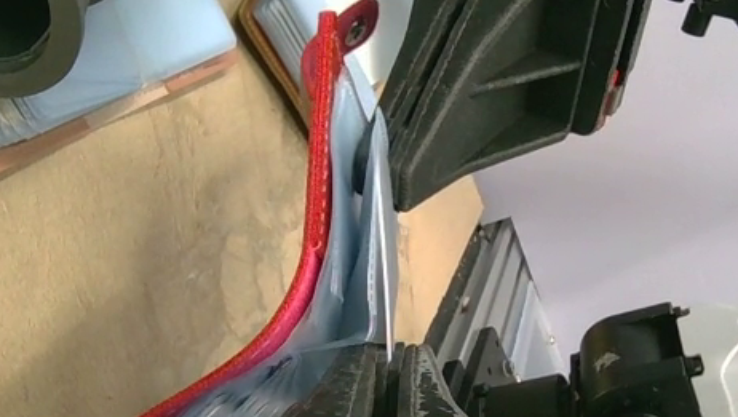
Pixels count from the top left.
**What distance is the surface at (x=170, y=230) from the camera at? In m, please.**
Roughly 0.258 metres from the viewpoint.

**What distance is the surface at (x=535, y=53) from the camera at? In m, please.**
Roughly 0.207 metres from the viewpoint.

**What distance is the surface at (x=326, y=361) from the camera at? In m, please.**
Roughly 0.132 metres from the viewpoint.

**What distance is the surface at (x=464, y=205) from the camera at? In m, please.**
Roughly 0.604 metres from the viewpoint.

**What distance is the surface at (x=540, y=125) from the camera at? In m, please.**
Roughly 0.216 metres from the viewpoint.

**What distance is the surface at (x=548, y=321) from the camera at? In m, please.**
Roughly 0.743 metres from the viewpoint.

